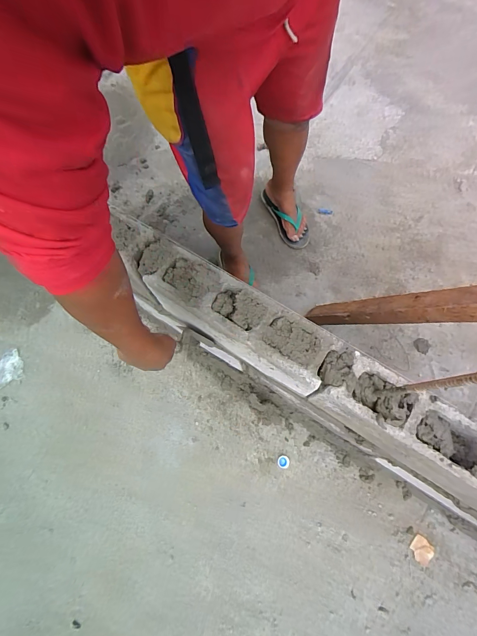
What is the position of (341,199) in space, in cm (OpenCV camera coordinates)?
(39.9, -45.7, 120.5)

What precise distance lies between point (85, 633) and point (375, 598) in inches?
29.57

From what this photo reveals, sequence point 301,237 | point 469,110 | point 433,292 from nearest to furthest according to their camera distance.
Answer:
point 433,292 < point 301,237 < point 469,110

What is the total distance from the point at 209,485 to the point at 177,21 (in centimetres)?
97.1

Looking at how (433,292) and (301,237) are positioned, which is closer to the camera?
(433,292)

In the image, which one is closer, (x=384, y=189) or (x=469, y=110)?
(x=384, y=189)

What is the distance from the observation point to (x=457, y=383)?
0.32 meters

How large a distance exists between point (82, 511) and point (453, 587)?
101.6cm

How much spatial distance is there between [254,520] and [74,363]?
0.74 m

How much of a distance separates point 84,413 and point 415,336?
108.9 centimetres

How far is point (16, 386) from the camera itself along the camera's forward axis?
1.03 meters

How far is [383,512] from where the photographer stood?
2.829 feet

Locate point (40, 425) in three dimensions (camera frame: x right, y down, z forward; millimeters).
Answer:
(-617, 337, 974)

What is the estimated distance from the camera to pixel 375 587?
80.7cm

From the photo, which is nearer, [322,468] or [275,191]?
[322,468]

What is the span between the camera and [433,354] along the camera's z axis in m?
1.00

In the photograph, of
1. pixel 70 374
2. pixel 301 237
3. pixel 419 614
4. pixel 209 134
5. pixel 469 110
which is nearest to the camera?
pixel 209 134

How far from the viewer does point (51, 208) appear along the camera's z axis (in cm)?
22.5

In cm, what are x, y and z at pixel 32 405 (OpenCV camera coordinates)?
(-65.9, 27.9, 99.8)

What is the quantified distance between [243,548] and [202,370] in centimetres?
50.2

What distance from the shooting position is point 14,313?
1.10m

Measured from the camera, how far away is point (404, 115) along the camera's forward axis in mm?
1301

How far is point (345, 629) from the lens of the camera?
2.557ft
